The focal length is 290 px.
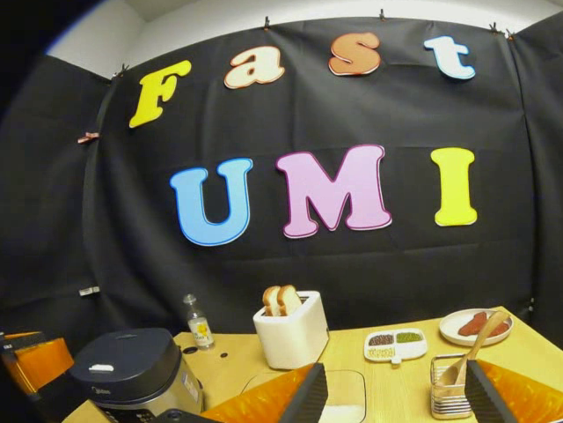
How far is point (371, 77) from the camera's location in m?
0.912

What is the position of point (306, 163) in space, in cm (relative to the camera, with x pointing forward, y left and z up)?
(92.2, -7.6, 17.7)

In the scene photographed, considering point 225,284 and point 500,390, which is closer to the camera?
point 500,390

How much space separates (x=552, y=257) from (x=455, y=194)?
0.492 metres

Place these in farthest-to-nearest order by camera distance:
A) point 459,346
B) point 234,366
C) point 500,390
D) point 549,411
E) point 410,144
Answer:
point 410,144, point 234,366, point 459,346, point 500,390, point 549,411

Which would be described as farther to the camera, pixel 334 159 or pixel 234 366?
pixel 334 159

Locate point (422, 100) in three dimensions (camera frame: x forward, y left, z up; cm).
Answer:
(87.5, -46.9, 48.4)

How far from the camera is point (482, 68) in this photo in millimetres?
838

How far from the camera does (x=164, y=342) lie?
44.4 centimetres

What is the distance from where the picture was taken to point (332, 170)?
913 mm

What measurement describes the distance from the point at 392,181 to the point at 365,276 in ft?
1.217

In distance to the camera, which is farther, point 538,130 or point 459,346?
point 538,130

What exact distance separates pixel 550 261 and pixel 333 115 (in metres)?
1.025

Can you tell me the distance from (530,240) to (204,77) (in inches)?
59.00

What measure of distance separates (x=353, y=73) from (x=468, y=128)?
493 millimetres

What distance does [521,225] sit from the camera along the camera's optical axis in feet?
2.545

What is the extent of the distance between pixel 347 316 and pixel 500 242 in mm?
645

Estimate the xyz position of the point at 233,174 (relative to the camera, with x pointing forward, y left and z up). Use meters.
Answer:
(0.962, 0.171, 0.140)

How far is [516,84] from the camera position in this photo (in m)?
0.803

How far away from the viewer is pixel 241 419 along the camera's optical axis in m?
0.080

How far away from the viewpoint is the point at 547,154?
2.334ft

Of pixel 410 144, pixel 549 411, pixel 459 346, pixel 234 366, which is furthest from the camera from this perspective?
pixel 410 144

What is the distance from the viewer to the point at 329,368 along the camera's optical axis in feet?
1.845
